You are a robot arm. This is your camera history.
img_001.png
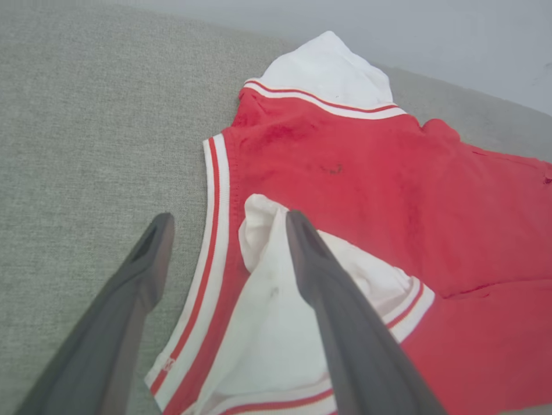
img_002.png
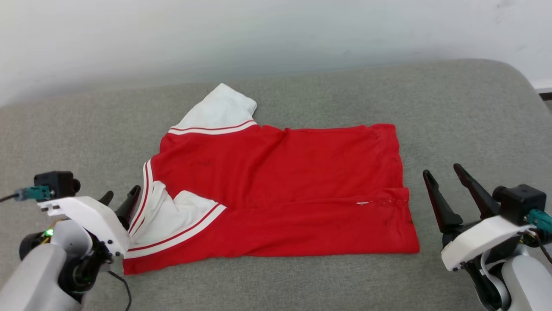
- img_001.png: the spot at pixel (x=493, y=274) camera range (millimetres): 256
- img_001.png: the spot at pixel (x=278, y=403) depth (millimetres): 139
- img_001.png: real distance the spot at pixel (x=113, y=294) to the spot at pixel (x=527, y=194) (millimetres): 411
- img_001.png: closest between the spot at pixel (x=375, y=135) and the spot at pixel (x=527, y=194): spot at pixel (x=375, y=135)
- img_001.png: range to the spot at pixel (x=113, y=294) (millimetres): 69
